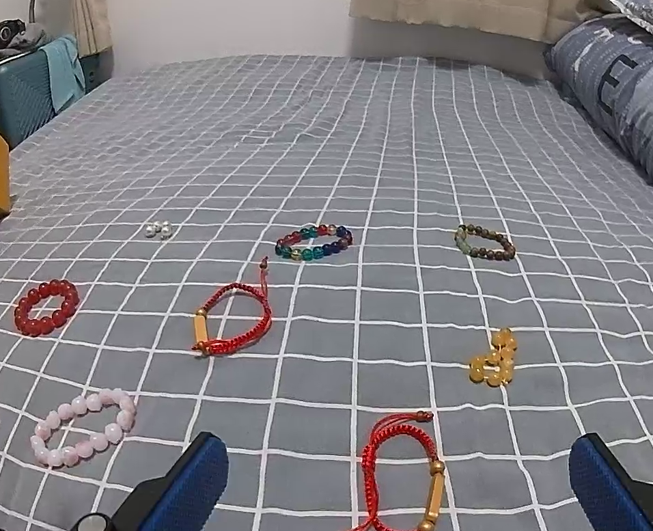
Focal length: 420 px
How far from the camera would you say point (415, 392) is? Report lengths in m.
0.249
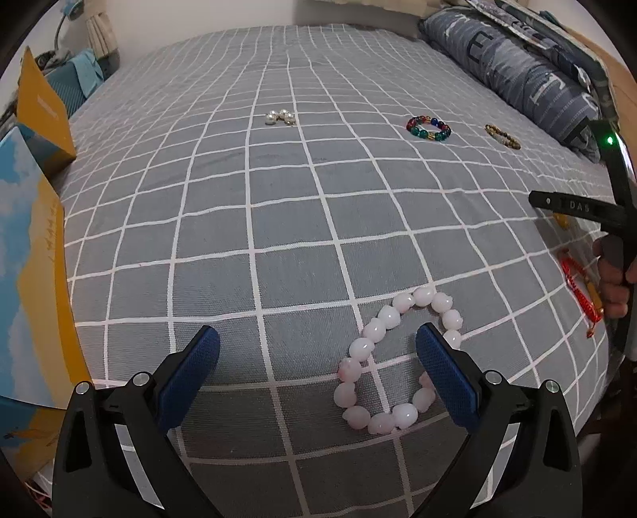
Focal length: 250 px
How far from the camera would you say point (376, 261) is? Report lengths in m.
0.137
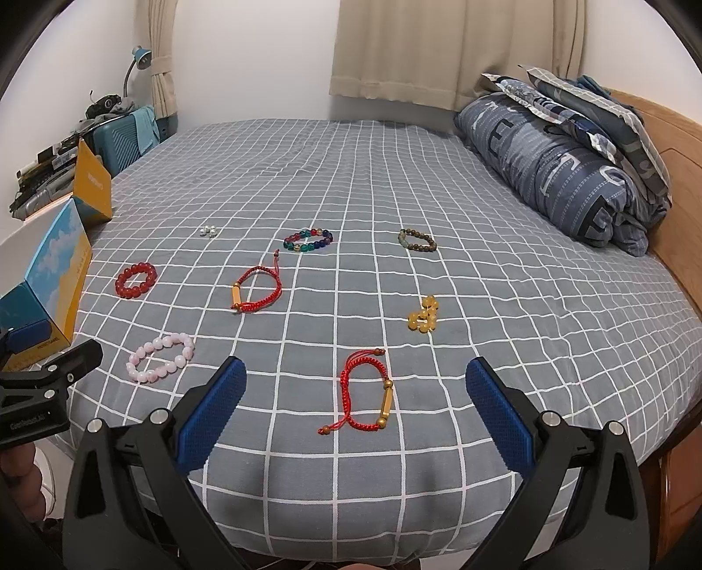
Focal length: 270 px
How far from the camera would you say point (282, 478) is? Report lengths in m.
0.150
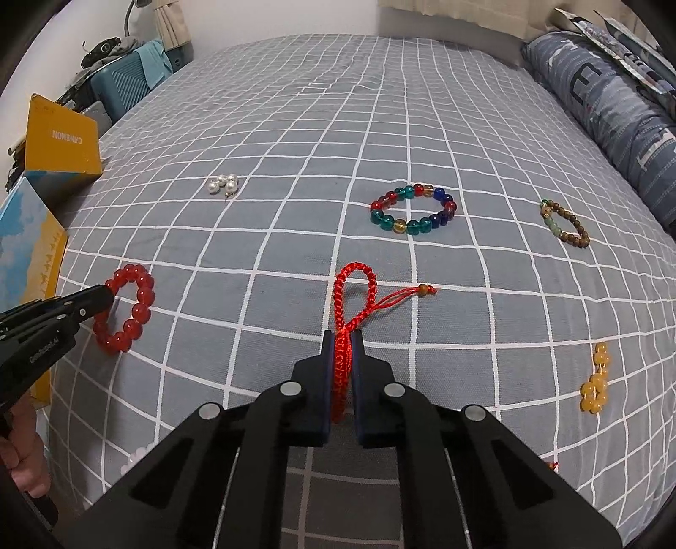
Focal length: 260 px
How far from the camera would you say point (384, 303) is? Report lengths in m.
0.148
